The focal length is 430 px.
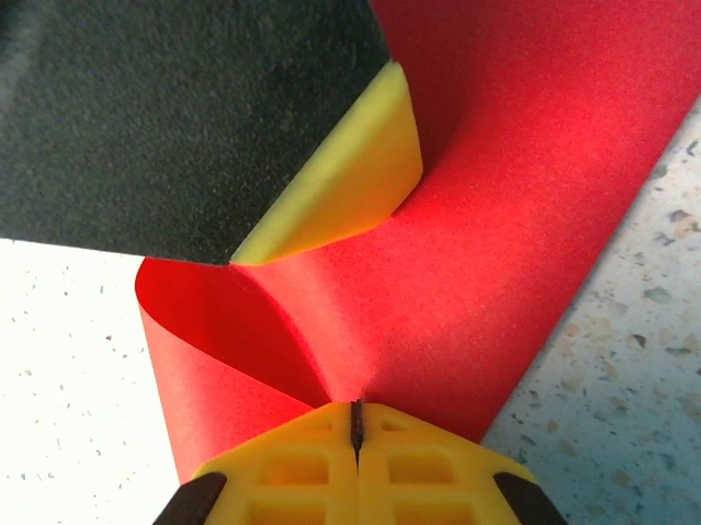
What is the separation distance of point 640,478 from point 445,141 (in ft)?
0.231

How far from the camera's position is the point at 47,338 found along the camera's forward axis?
15.1 cm

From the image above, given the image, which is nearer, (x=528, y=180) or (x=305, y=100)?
(x=305, y=100)

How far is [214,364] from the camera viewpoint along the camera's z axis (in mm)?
109

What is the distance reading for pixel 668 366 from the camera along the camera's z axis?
7.1cm

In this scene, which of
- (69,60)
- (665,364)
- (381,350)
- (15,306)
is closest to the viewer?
(69,60)

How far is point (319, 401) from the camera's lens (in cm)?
10.1

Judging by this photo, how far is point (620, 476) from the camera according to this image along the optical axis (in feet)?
0.243

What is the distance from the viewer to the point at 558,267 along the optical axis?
0.254 ft

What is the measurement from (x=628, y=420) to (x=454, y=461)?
33 mm

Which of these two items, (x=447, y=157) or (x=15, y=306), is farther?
(x=15, y=306)

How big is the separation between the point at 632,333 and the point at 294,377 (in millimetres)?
71

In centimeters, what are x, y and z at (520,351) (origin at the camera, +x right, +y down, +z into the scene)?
(3.2, 1.7, 8.0)

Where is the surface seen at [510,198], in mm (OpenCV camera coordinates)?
(30, -12, 81)

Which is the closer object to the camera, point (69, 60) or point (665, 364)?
point (69, 60)

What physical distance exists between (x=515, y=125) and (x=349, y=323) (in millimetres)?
53

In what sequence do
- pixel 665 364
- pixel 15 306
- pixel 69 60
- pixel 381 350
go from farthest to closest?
pixel 15 306, pixel 381 350, pixel 665 364, pixel 69 60

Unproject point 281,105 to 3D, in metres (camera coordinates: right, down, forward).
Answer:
(-0.008, -0.018, 0.049)

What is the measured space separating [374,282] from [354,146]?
0.043 m

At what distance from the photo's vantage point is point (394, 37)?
9.2cm

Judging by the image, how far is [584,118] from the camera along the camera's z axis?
0.248ft

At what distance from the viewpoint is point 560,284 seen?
78 mm
